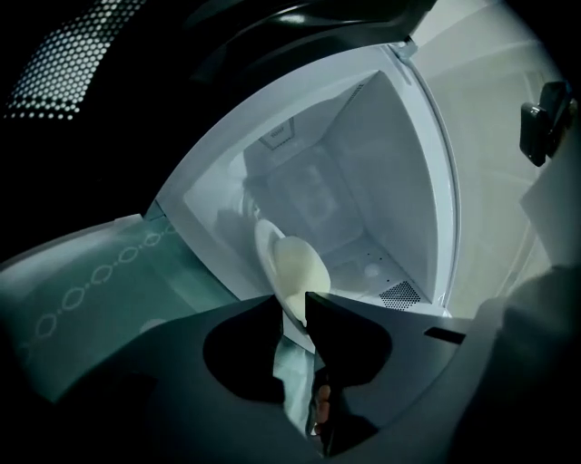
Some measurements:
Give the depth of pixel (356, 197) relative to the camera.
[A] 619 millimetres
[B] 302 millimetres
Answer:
B
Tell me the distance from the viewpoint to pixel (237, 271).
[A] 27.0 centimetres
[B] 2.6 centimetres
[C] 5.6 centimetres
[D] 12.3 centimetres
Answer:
D
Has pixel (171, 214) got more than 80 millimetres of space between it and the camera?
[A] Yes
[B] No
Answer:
A
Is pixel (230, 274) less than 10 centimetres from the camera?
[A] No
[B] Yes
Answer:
A
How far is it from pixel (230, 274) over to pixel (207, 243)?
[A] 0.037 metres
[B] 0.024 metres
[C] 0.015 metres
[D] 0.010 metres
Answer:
A
